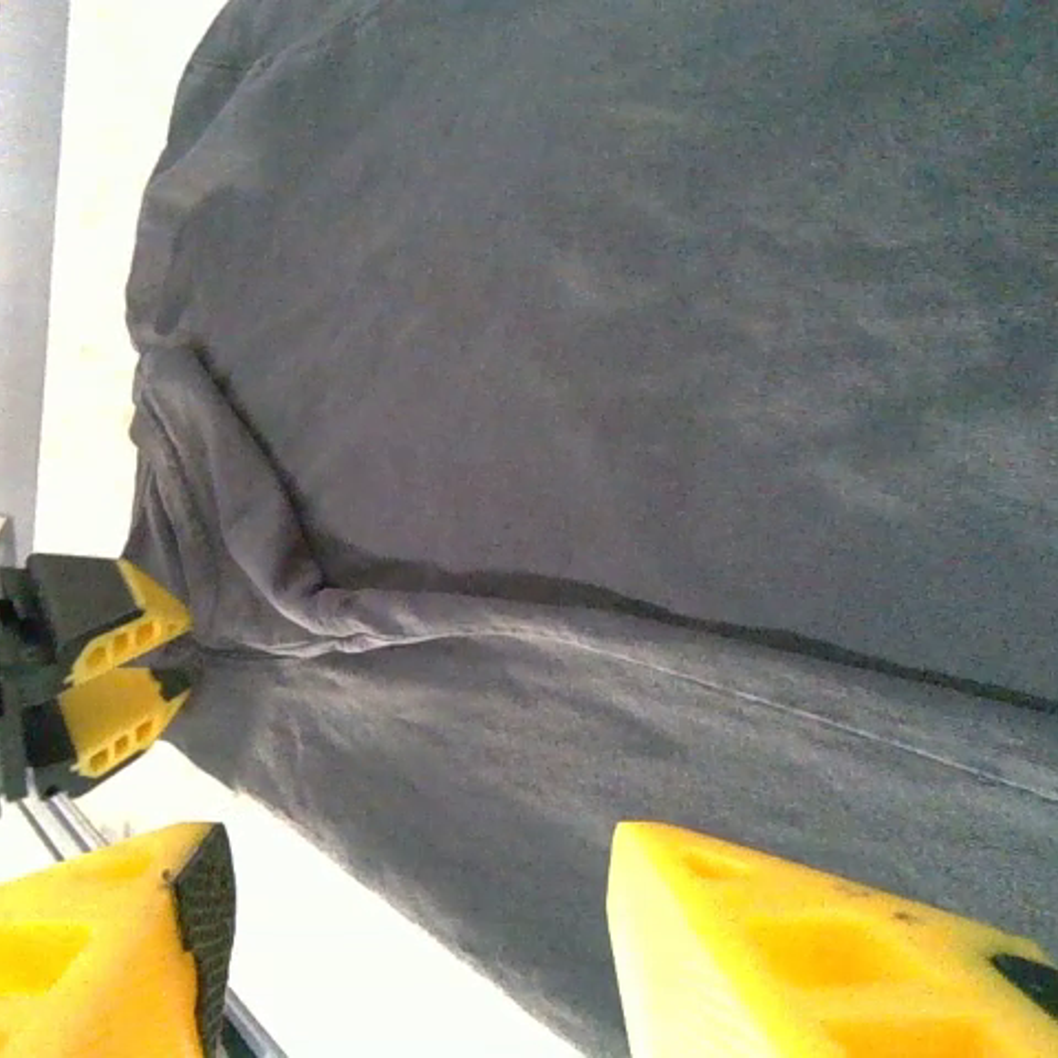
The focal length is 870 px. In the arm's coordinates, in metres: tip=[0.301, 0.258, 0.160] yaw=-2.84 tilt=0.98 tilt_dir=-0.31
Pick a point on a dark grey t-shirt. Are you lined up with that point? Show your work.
Dark grey t-shirt: at (635, 331)
Where the gripper would land, going straight down: (938, 720)
Offset right in the picture ≈ -0.074 m
Offset up in the picture ≈ 0.101 m
Picture right, in the arm's axes = (cos(yaw), sin(yaw)) = (cos(-2.84), sin(-2.84)) = (-0.955, -0.297)
Picture up, in the arm's axes = (-sin(yaw), cos(yaw)) = (0.297, -0.955)
Move = offset right × picture right + offset up × picture up = -0.074 × (-0.955, -0.297) + 0.101 × (0.297, -0.955) = (0.101, -0.074) m
Target = tip + move = (0.301, 0.258) + (0.101, -0.074) = (0.402, 0.184) m
Distance to move = √(0.101² + (-0.074)²) = 0.125 m
Lined up (within 0.02 m)? 0.125 ≥ 0.02, so no
